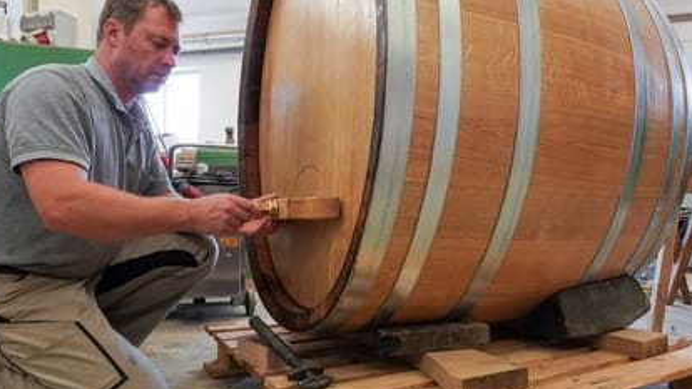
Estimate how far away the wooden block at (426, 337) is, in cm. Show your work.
Opposite edges: (376, 345), (490, 333)
Real size ≈ 28.9 cm
Size in pixels = sqrt((490 - 376)^2 + (345 - 333)^2) = 115 px
Focal length ≈ 580 px
Depth = focal length * real size / size in pixels = 580 * 28.9 / 115 = 145.8 cm
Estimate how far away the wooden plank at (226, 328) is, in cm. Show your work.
Opposite edges: (204, 329), (247, 324)
Real size ≈ 15.0 cm
Size in pixels = sqrt((247 - 204)^2 + (329 - 324)^2) = 43 px
Depth = focal length * real size / size in pixels = 580 * 15.0 / 43 = 202.3 cm
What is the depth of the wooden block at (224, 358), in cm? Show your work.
Opposite edges: (202, 369), (245, 369)
Real size ≈ 14.4 cm
Size in pixels = 245 - 202 = 43 px
Depth = focal length * real size / size in pixels = 580 * 14.4 / 43 = 194.2 cm
